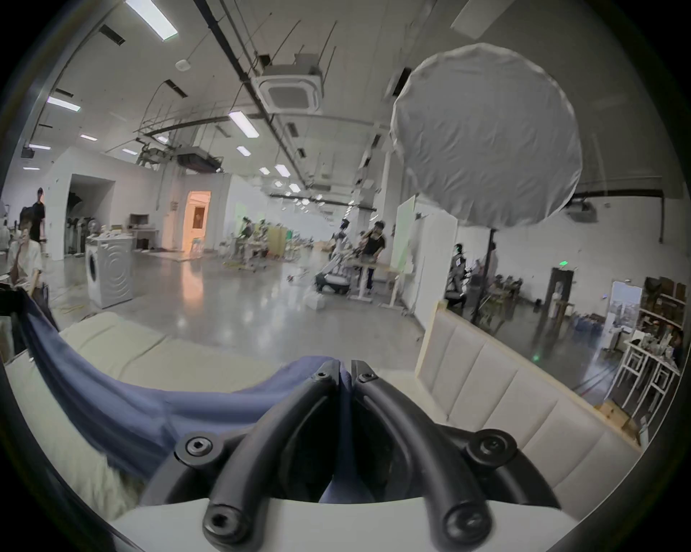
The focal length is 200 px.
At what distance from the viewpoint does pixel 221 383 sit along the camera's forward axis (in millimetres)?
551

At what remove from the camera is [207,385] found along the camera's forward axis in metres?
0.522
